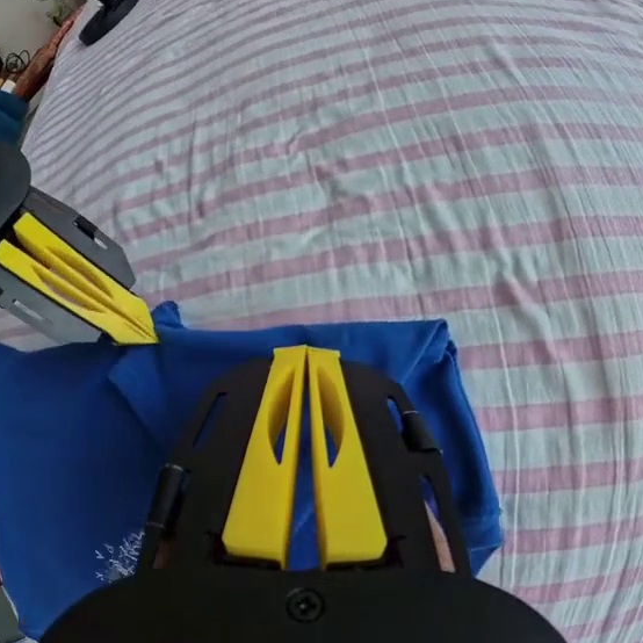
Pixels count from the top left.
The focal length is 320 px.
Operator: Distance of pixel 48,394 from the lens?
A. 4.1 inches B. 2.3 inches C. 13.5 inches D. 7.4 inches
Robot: C
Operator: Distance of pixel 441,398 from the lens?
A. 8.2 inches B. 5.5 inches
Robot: A
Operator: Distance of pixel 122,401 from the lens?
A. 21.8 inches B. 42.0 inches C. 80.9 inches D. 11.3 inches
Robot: D
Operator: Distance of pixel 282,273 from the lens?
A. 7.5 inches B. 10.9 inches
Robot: B
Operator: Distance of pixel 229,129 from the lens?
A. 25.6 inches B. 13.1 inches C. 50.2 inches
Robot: B
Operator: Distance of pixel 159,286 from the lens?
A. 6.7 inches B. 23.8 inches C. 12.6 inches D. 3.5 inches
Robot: C
